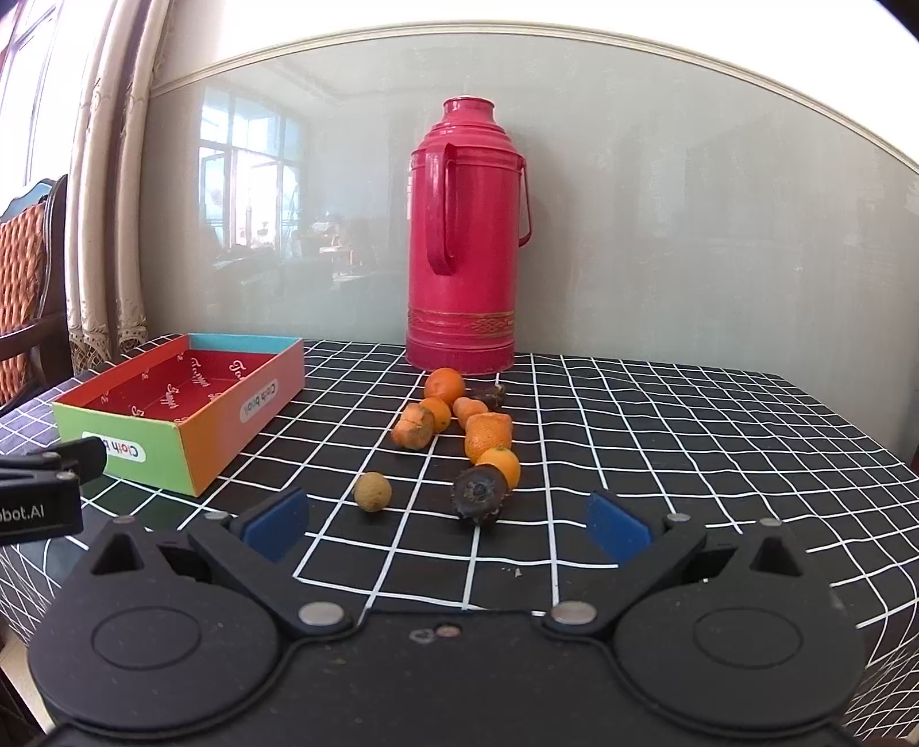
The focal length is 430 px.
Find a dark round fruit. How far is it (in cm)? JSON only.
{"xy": [480, 488], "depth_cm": 24.8}
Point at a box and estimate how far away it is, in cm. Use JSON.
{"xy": [202, 374], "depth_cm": 46.1}
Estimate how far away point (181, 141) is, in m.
0.60
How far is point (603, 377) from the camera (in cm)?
52.8
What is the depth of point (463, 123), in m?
0.44
